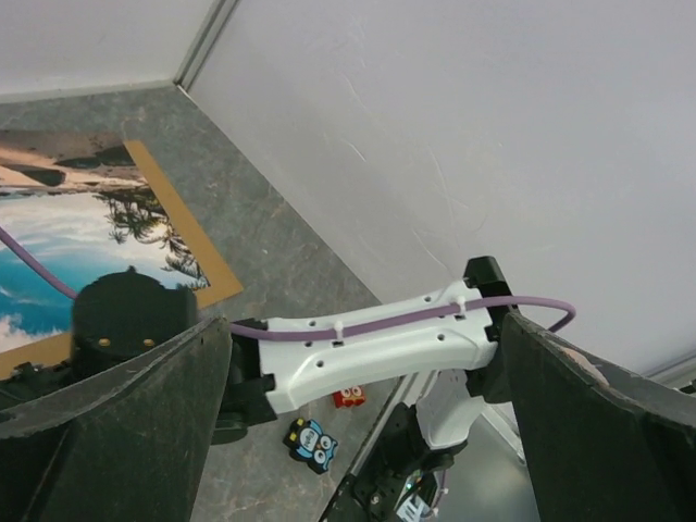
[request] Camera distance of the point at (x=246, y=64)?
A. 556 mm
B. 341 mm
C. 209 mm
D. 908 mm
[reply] D.
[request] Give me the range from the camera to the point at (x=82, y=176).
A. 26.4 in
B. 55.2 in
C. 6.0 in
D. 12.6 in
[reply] A.
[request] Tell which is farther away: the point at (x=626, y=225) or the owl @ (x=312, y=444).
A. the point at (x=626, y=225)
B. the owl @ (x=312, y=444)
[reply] A.
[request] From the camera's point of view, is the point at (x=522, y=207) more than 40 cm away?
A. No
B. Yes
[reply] B.
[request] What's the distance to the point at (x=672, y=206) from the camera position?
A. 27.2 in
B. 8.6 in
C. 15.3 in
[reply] A.
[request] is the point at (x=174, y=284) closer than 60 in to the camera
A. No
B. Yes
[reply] B.
